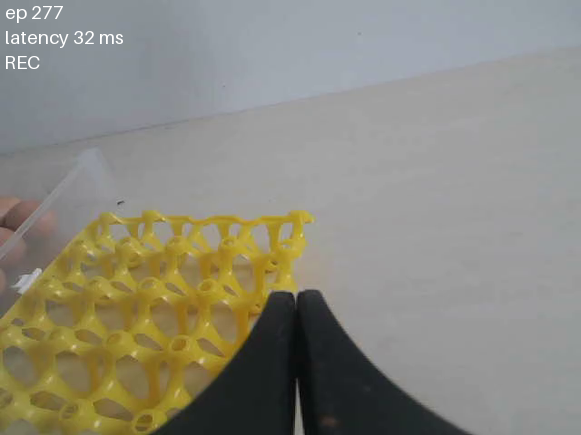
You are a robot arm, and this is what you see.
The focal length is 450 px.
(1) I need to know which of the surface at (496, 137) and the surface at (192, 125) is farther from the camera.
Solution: the surface at (192, 125)
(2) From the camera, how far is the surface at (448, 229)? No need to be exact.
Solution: 15 inches
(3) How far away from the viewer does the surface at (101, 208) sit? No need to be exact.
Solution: 19 inches
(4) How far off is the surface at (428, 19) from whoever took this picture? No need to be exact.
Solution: 24 inches
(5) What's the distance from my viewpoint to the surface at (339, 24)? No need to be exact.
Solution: 24 inches
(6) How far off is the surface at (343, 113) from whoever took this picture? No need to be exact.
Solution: 24 inches
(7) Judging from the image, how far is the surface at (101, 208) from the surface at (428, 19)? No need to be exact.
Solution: 19 inches
